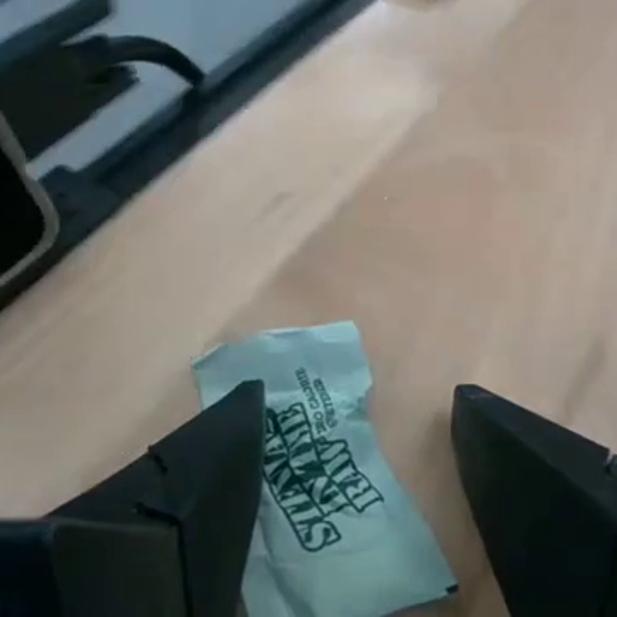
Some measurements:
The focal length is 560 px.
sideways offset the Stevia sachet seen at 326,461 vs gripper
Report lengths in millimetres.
left by 6 mm
